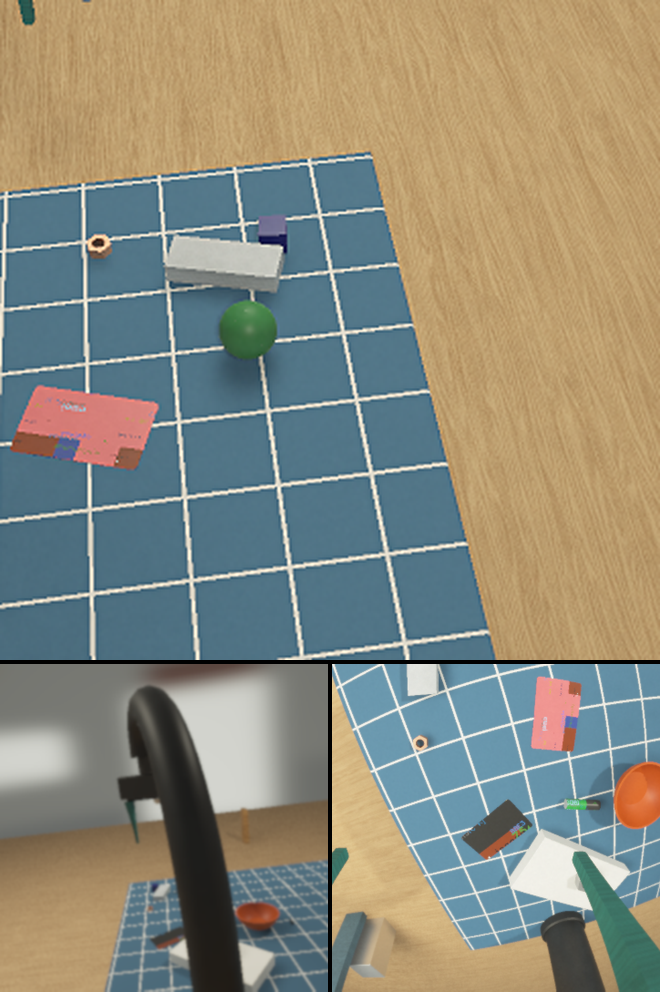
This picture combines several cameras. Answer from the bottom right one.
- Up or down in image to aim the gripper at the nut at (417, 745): Up
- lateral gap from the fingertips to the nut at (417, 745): 0.062 m left
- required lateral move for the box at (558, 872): Right
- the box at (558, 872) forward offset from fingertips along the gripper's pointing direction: 0.181 m
